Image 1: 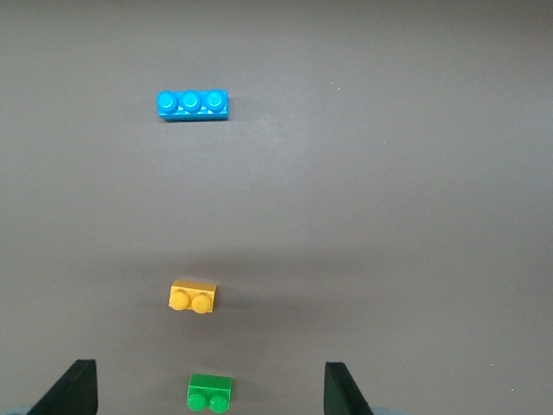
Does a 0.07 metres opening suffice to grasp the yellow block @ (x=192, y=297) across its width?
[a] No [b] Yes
b
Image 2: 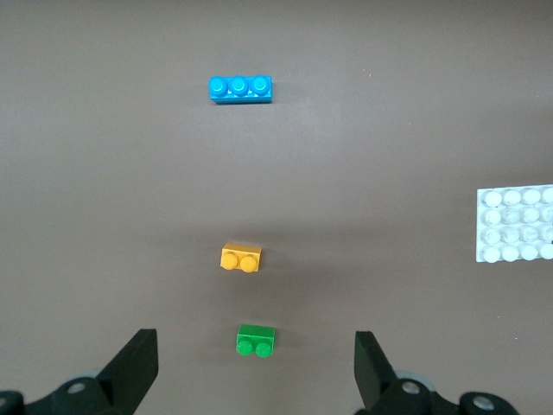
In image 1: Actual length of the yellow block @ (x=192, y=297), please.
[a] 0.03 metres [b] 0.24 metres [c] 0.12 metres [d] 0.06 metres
d
